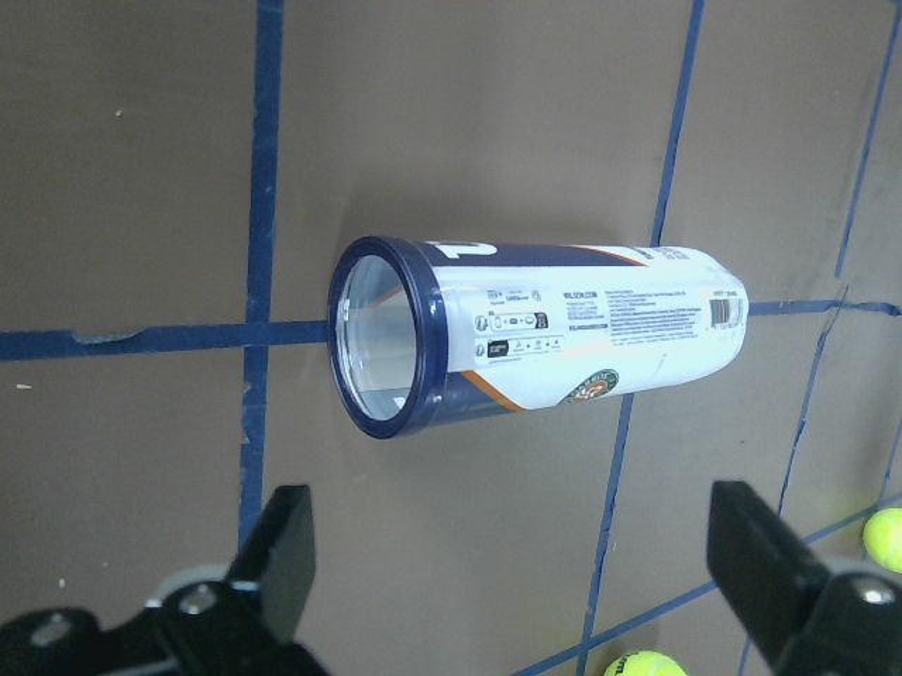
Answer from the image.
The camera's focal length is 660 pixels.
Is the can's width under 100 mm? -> Yes
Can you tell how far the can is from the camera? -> Approximately 231 mm
